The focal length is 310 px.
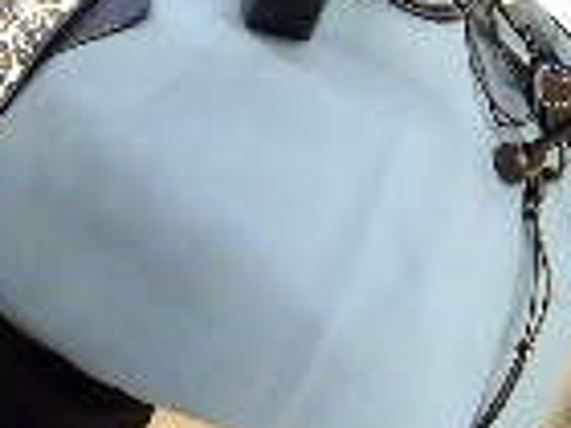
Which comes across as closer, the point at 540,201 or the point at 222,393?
the point at 222,393

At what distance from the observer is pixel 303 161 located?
17.4 centimetres

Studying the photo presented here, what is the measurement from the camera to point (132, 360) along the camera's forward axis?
0.148 meters

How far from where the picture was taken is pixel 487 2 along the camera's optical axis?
0.227 meters

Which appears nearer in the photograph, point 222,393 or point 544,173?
point 222,393

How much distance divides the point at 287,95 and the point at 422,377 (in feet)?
0.645

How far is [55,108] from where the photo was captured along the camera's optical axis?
0.470ft

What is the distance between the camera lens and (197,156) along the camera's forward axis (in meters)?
0.160

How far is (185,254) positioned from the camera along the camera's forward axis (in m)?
0.154

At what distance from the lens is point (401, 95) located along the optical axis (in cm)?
19.7

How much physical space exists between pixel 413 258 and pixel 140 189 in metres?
0.162

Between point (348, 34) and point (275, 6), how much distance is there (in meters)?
0.061

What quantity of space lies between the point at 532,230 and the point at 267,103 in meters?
0.237

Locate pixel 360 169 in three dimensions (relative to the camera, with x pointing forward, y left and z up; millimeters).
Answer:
(182, -45, 26)

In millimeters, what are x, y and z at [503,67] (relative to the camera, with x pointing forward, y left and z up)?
(235, -204, 133)

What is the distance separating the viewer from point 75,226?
0.475 feet

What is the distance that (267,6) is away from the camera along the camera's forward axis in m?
0.159

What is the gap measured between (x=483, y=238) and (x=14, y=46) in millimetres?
334

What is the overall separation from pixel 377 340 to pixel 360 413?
48 millimetres

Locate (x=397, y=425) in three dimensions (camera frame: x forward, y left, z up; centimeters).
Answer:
(17.7, -7.2, -14.0)
